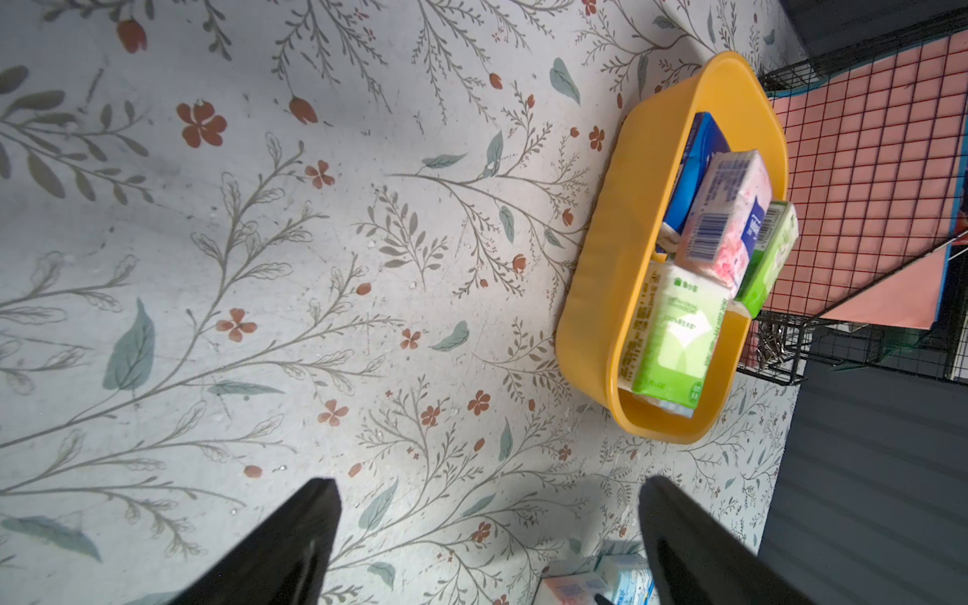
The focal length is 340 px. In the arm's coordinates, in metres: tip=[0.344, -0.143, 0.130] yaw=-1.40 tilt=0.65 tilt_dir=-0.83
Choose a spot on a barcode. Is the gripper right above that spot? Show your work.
Barcode: pixel (720, 221)
Spot straight below the gripper: (374, 374)
Gap right in the picture ≈ 0.184 m
Gap up in the picture ≈ 0.080 m
Picture right, in the arm's axes = (cos(yaw), sin(yaw)) = (cos(-1.40), sin(-1.40)) = (0.170, -0.985)
Picture up, in the arm's axes = (-sin(yaw), cos(yaw)) = (0.985, 0.170)
Move = gap right × picture right + gap up × picture up = 0.184 × (0.170, -0.985) + 0.080 × (0.985, 0.170) = (0.110, -0.168) m
New position = tip + move = (0.344, -0.143) + (0.110, -0.168) = (0.454, -0.311) m
Length of the move = √(0.110² + (-0.168)²) = 0.201 m
Lined up (within 0.02 m)? 0.201 ≥ 0.02, so no
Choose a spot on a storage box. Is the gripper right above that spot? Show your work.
Storage box: pixel (602, 262)
Spot straight below the gripper: (374, 374)
Gap right in the picture ≈ 0.142 m
Gap up in the picture ≈ 0.058 m
Picture right, in the arm's axes = (cos(yaw), sin(yaw)) = (cos(-1.40), sin(-1.40)) = (0.170, -0.985)
Picture up, in the arm's axes = (-sin(yaw), cos(yaw)) = (0.985, 0.170)
Move = gap right × picture right + gap up × picture up = 0.142 × (0.170, -0.985) + 0.058 × (0.985, 0.170) = (0.081, -0.130) m
New position = tip + move = (0.344, -0.143) + (0.081, -0.130) = (0.425, -0.273) m
Length of the move = √(0.081² + (-0.130)²) = 0.153 m
Lined up (within 0.02 m)? 0.153 ≥ 0.02, so no
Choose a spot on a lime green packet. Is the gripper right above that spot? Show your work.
Lime green packet: pixel (670, 341)
Spot straight below the gripper: (374, 374)
Gap right in the picture ≈ 0.140 m
Gap up in the picture ≈ 0.017 m
Picture right, in the arm's axes = (cos(yaw), sin(yaw)) = (cos(-1.40), sin(-1.40)) = (0.170, -0.985)
Picture up, in the arm's axes = (-sin(yaw), cos(yaw)) = (0.985, 0.170)
Move = gap right × picture right + gap up × picture up = 0.140 × (0.170, -0.985) + 0.017 × (0.985, 0.170) = (0.041, -0.135) m
New position = tip + move = (0.344, -0.143) + (0.041, -0.135) = (0.385, -0.278) m
Length of the move = √(0.041² + (-0.135)²) = 0.141 m
Lined up (within 0.02 m)? 0.141 ≥ 0.02, so no
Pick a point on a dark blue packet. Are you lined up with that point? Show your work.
Dark blue packet: pixel (696, 163)
Spot straight below the gripper: (374, 374)
Gap right in the picture ≈ 0.190 m
Gap up in the picture ≈ 0.116 m
Picture right, in the arm's axes = (cos(yaw), sin(yaw)) = (cos(-1.40), sin(-1.40)) = (0.170, -0.985)
Picture up, in the arm's axes = (-sin(yaw), cos(yaw)) = (0.985, 0.170)
Move = gap right × picture right + gap up × picture up = 0.190 × (0.170, -0.985) + 0.116 × (0.985, 0.170) = (0.147, -0.167) m
New position = tip + move = (0.344, -0.143) + (0.147, -0.167) = (0.491, -0.310) m
Length of the move = √(0.147² + (-0.167)²) = 0.222 m
Lined up (within 0.02 m)? 0.222 ≥ 0.02, so no
